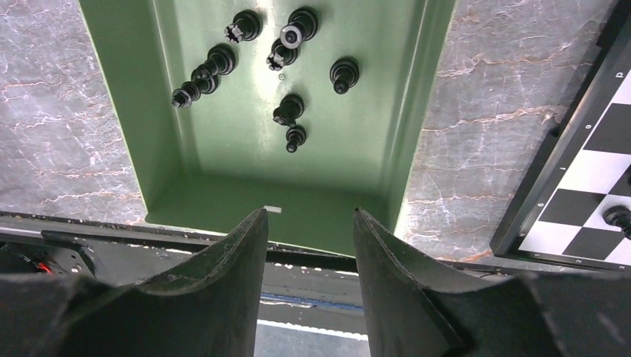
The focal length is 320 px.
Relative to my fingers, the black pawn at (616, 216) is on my right.
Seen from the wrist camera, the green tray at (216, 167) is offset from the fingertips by 83 millimeters to the left.
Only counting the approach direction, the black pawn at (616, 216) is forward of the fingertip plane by 37 millimeters.
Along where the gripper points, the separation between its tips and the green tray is 106 millimeters.
